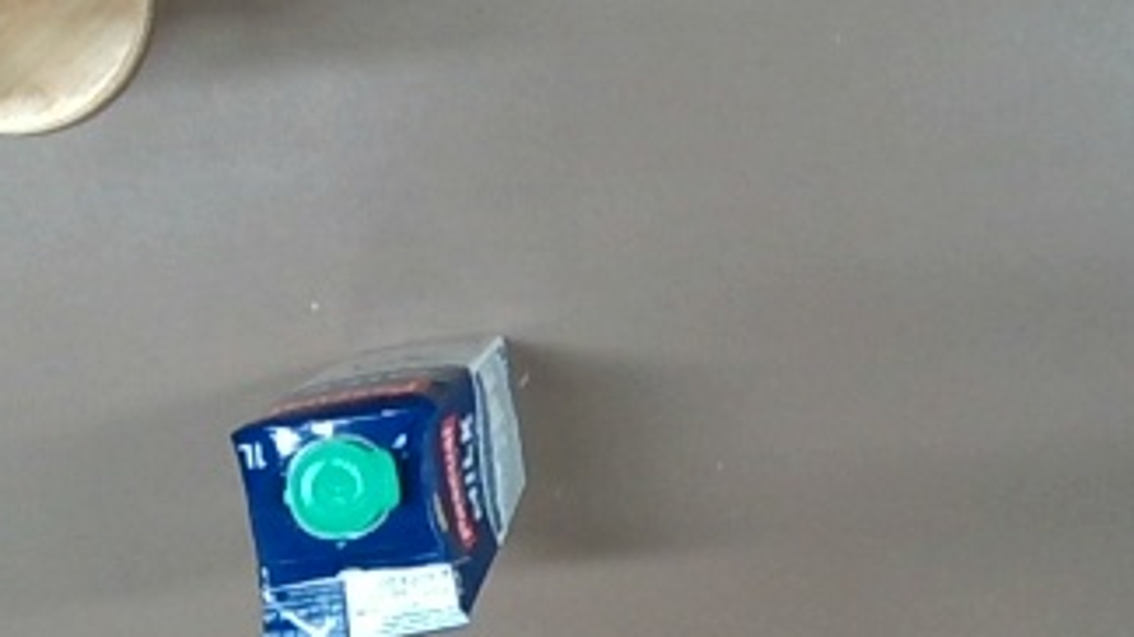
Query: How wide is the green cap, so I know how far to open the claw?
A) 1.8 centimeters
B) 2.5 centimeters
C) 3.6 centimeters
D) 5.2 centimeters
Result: C) 3.6 centimeters
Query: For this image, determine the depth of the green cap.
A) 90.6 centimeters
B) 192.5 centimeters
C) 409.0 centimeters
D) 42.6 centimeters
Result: D) 42.6 centimeters
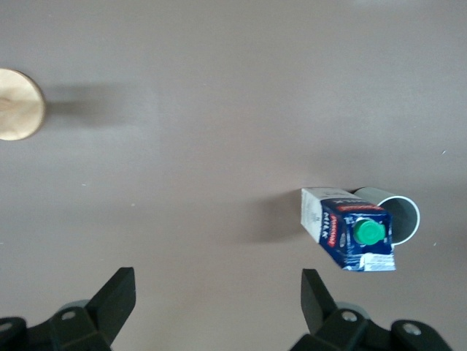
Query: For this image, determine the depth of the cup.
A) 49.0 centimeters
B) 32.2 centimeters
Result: A) 49.0 centimeters
